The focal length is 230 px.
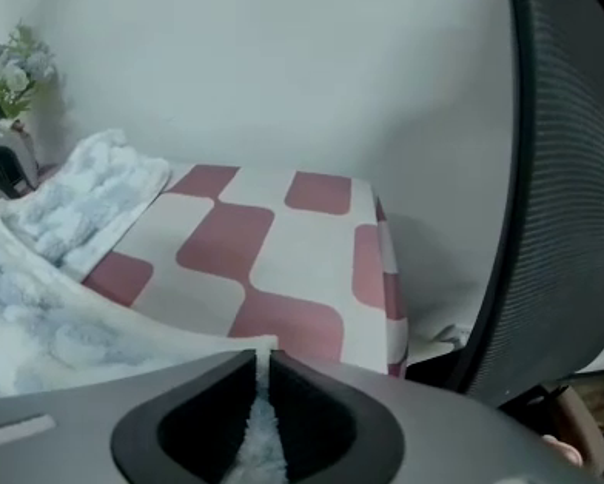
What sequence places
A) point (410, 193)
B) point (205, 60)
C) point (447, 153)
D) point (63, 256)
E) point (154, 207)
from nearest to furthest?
point (63, 256)
point (154, 207)
point (205, 60)
point (447, 153)
point (410, 193)

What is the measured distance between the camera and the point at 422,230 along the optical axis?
36.9cm

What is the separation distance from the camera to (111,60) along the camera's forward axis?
0.23 m

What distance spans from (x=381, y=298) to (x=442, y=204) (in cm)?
25.7

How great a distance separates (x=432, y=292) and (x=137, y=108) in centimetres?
63.8

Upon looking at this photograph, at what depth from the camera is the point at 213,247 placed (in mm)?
177

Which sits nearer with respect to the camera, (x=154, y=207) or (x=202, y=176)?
(x=154, y=207)

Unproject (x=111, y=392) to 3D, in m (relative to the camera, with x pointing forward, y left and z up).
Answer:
(0.052, 0.060, -0.050)

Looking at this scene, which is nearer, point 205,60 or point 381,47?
point 381,47

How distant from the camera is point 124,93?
0.27 meters

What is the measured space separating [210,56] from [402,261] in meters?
0.44

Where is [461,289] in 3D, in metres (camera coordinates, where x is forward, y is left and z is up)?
(0.424, -0.319, -0.092)

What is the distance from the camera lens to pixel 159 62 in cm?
24.1

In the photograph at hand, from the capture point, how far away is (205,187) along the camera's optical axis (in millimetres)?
242

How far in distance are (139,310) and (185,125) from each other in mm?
298

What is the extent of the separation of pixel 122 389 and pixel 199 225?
0.16 meters

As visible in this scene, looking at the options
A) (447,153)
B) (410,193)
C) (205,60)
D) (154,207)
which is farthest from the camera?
(410,193)

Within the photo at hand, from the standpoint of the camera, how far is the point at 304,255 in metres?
0.18

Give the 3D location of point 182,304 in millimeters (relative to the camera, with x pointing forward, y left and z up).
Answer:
(138, 78, -42)

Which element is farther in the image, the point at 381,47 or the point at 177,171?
the point at 177,171

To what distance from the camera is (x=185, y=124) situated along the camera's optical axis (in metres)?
0.30

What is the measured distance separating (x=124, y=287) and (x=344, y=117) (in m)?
0.30

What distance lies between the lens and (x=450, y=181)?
0.31m
